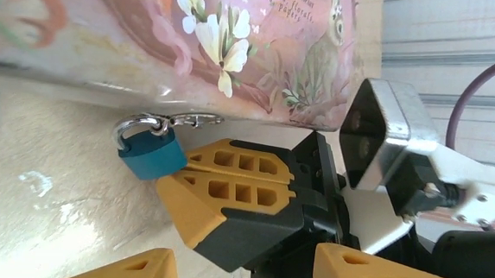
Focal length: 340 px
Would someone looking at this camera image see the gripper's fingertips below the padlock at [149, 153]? Yes.
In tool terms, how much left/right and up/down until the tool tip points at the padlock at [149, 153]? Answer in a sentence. Move 0.038 metres left and 0.005 metres up to align with the padlock at [149, 153].
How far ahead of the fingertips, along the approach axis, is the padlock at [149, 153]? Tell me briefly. 0.052 metres ahead.
